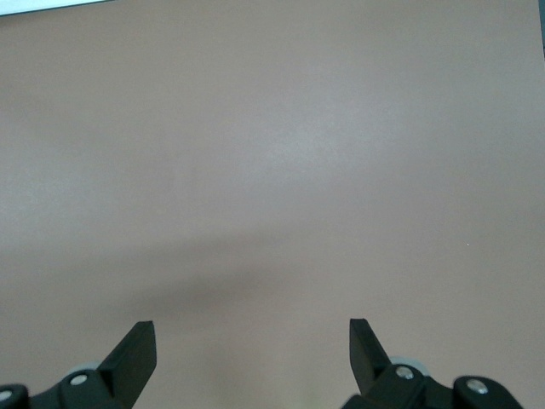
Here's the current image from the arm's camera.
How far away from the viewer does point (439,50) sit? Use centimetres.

I'd estimate 65.4 cm.

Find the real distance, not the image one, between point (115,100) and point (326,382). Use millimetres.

My estimate is 727 mm.

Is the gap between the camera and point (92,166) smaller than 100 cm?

yep

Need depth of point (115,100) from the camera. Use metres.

Estimated at 0.659 m.

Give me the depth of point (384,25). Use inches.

Close to 25.6 in.

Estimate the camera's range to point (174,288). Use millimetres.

It's 682 mm away.

